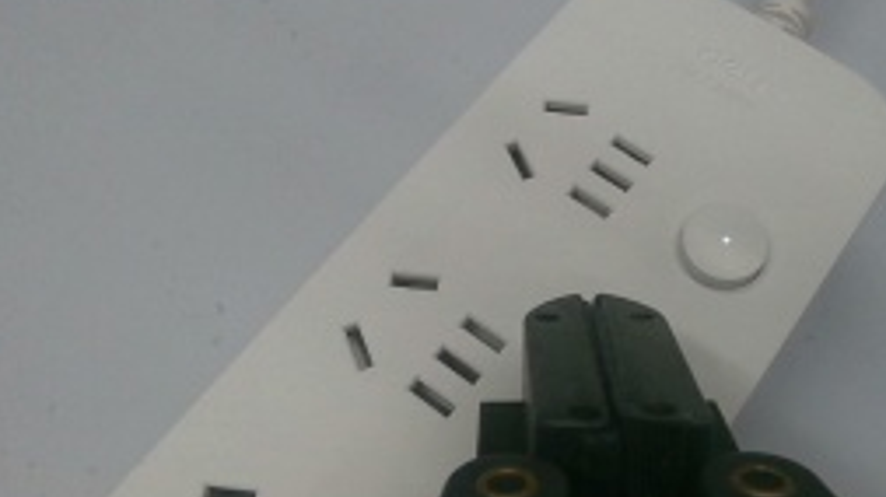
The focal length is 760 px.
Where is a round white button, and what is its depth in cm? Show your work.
Pixel: (723, 236)
Opposite edges: (681, 246), (768, 246)
Span in the image = 768 - 681 = 87 px
Physical span ≈ 1.4 cm
Distance = focal length * physical span / span in the image = 760 * 1.4 / 87 = 12.2 cm
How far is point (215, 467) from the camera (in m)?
0.110
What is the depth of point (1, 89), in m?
0.172
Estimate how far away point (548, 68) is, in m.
0.137
